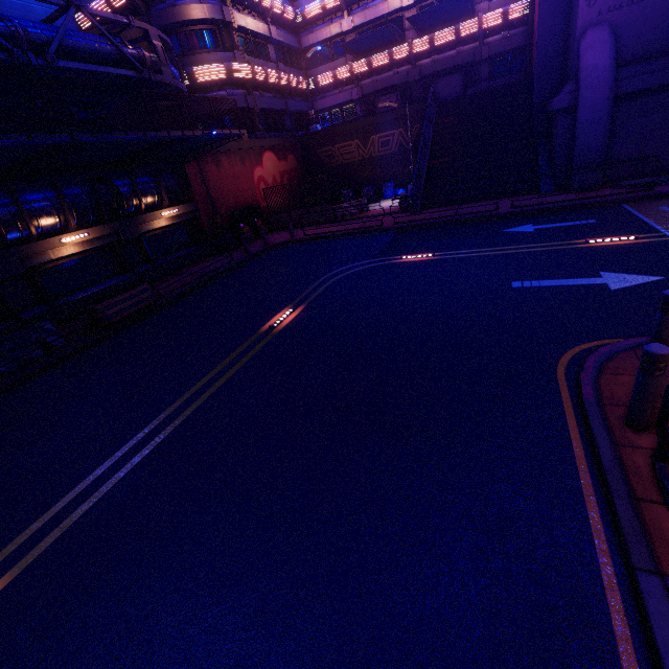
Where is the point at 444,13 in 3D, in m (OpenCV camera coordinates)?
(7.66, -22.33, 23.23)

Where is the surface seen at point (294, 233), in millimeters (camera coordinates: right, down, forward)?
(-2564, -6427, 21312)

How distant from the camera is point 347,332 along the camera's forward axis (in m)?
8.00

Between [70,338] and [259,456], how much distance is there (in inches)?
409

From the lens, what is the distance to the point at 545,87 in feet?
56.5

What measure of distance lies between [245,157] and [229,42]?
7349mm

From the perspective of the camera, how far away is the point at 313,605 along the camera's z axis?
125 inches

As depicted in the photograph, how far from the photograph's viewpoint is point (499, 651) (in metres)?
2.63

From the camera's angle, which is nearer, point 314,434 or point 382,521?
point 382,521

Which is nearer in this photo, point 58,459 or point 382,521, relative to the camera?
point 382,521

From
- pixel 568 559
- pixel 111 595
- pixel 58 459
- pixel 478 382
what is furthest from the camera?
pixel 58 459

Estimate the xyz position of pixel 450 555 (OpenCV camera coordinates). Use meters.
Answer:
(1.14, 2.18, 3.30)

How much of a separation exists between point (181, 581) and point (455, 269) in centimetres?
978

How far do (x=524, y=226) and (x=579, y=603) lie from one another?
13067 mm

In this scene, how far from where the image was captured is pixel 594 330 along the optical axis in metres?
6.07

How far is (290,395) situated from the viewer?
6.23 metres

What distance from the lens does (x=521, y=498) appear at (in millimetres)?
3662

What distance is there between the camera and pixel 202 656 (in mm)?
2992

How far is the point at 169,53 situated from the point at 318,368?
2174 centimetres

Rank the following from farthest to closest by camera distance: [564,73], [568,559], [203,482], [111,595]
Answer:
[564,73] → [203,482] → [111,595] → [568,559]

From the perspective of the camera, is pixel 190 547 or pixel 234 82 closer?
pixel 190 547

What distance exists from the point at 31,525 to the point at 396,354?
20.7 ft

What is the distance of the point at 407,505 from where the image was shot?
12.7ft
